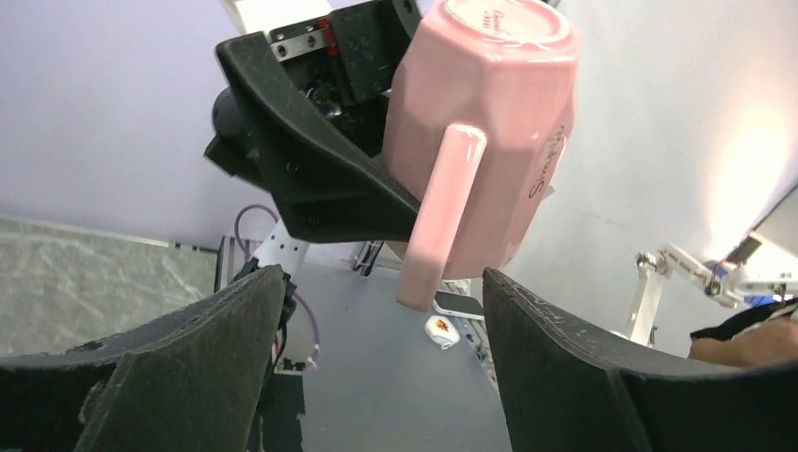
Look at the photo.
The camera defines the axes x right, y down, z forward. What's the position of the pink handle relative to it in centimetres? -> (2.3, -2.9, 14.1)
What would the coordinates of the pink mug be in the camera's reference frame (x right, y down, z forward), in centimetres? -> (2.8, -4.1, 13.9)
